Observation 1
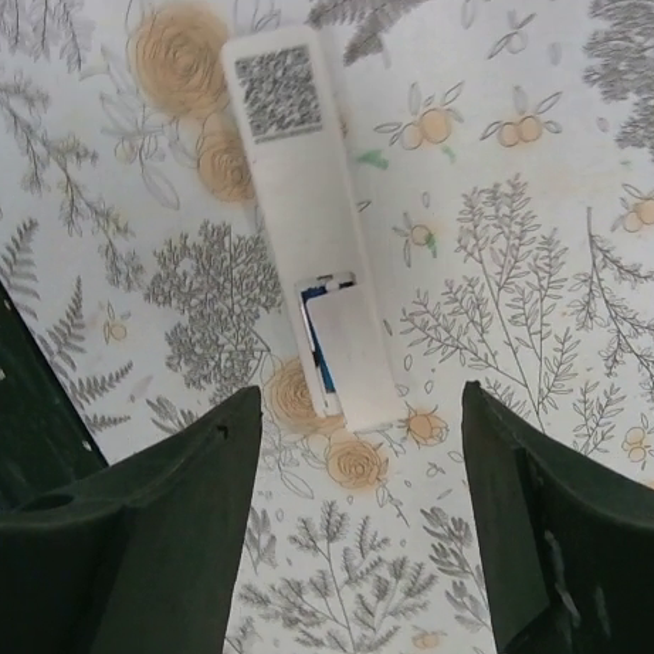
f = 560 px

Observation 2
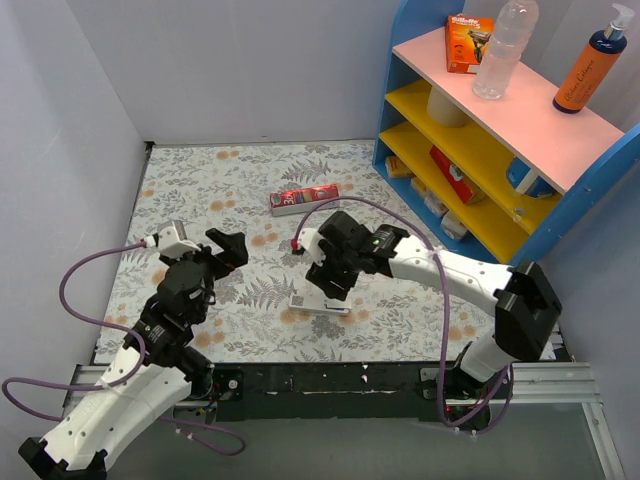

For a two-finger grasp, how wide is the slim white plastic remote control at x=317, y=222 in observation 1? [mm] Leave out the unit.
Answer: 35
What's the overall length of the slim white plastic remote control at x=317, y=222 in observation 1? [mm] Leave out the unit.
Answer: 154
